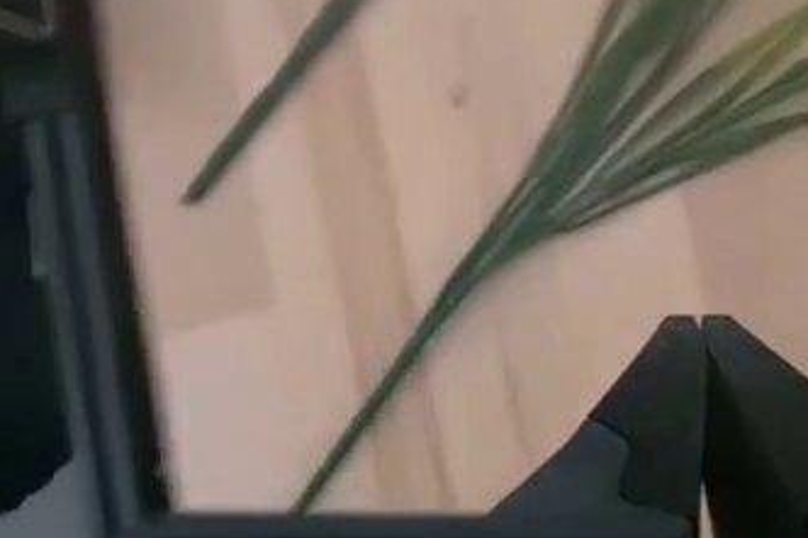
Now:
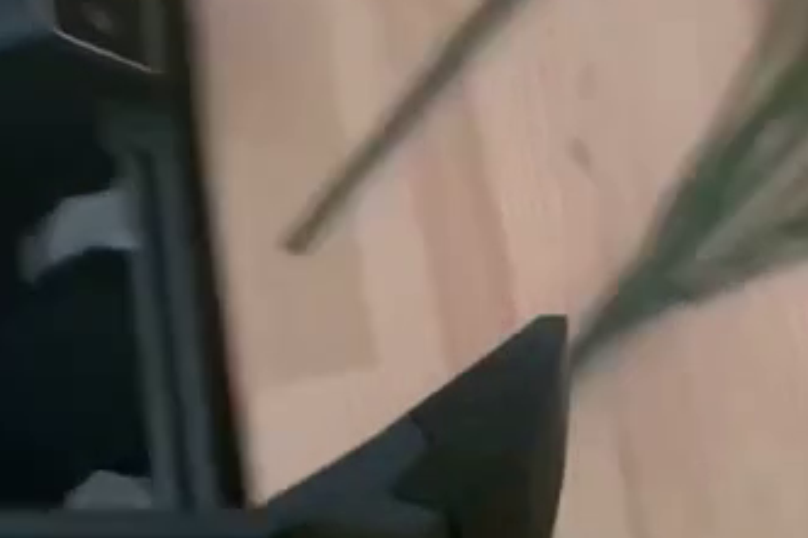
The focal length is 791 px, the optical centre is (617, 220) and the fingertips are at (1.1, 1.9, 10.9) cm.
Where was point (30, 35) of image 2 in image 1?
out of view
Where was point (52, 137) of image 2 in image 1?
out of view
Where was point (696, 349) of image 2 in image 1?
[573, 273]
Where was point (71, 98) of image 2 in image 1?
out of view
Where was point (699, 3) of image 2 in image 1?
out of view
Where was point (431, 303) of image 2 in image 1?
[325, 244]
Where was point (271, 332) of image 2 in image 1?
[174, 282]
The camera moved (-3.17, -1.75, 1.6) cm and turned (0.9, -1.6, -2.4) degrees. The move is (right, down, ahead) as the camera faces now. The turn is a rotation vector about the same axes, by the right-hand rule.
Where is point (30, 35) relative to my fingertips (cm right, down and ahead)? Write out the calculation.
Same point in image 1: out of view, so can't triangulate
Depth by eye ≈ 21.3 cm
Right of the camera ≈ -16.1 cm
Down from the camera ≈ -5.1 cm
Offset = (right, down, depth) − fingertips = (-16.1, -5.1, 21.3) − (1.1, 1.9, 10.9) = (-17.2, -7.0, 10.4) cm
Would closing now pinch that exact spot? no
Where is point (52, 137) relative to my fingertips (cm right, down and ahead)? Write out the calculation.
Same point in image 1: out of view, so can't triangulate
Depth by eye ≈ 25.6 cm
Right of the camera ≈ -18.6 cm
Down from the camera ≈ -2.7 cm
Offset = (right, down, depth) − fingertips = (-18.6, -2.7, 25.6) − (1.1, 1.9, 10.9) = (-19.7, -4.6, 14.7) cm
Would closing now pinch that exact spot? no
